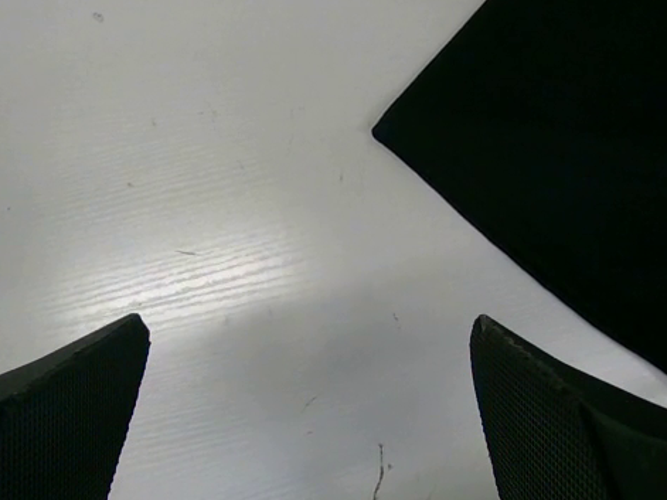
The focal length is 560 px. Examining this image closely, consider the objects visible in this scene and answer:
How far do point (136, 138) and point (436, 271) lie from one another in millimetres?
221

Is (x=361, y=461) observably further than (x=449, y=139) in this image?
No

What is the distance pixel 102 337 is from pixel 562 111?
0.377 metres

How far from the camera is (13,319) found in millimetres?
345

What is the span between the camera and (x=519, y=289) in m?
0.394

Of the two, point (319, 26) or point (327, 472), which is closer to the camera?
point (327, 472)

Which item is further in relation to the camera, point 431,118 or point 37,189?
point 431,118

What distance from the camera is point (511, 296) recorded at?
392 millimetres

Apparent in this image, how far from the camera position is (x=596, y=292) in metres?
0.397

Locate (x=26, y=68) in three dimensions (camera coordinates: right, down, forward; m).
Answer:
(-0.201, -0.119, 0.361)

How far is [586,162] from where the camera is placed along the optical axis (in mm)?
404

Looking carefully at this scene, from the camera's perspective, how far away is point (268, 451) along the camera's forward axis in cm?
35.9

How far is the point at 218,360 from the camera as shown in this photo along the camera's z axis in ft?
1.182

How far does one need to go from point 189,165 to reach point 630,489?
0.341 metres

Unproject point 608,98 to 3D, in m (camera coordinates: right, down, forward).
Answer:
(0.202, -0.111, 0.411)

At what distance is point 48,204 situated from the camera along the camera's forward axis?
1.165ft

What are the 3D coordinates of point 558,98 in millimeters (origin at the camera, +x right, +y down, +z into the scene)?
(164, -110, 406)

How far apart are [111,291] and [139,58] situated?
0.156 metres

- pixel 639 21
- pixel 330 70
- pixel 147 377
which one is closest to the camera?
pixel 147 377

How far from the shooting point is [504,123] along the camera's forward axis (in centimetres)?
39.9

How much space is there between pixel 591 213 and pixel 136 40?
0.339 metres

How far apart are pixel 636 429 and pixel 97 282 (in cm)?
34.0

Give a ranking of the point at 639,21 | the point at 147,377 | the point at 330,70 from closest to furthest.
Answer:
the point at 147,377 → the point at 330,70 → the point at 639,21
